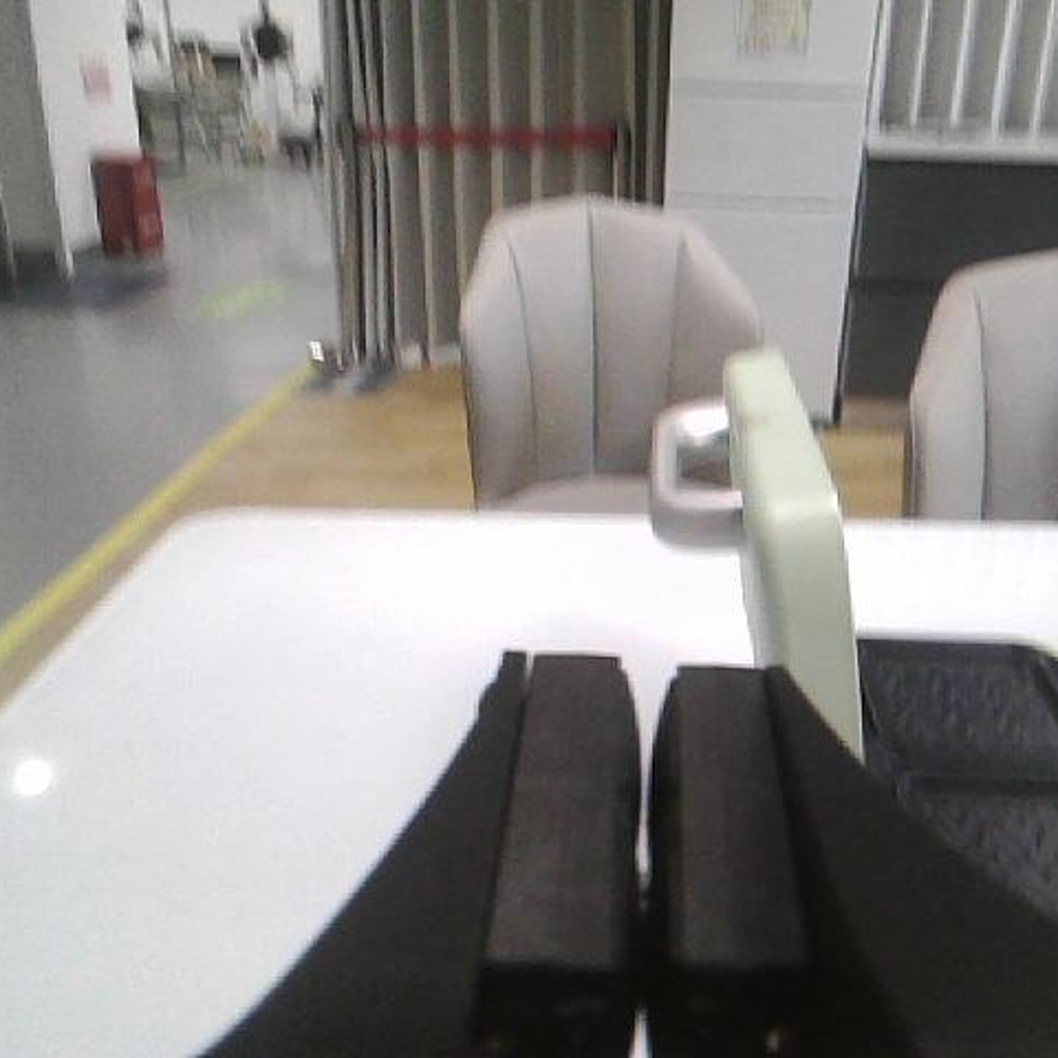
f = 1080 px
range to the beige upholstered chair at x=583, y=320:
177.6cm
